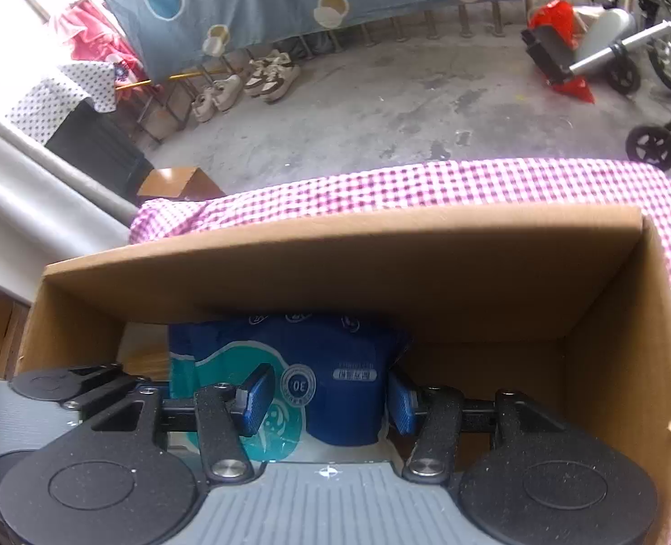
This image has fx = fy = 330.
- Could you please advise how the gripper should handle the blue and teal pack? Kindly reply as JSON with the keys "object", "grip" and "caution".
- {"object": "blue and teal pack", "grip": "close the jaws gently on opposite sides of the pack and lift it straight up", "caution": "avoid squeezing hard, as the flexible wrapper could tear, and keep clear of the box walls"}
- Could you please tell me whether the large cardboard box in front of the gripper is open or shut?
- The large cardboard box is open at the top.
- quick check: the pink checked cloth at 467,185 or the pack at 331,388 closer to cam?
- The pack
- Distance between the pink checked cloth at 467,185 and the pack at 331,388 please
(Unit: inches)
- 7.1 in
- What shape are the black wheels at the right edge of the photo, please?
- The black wheels are round.
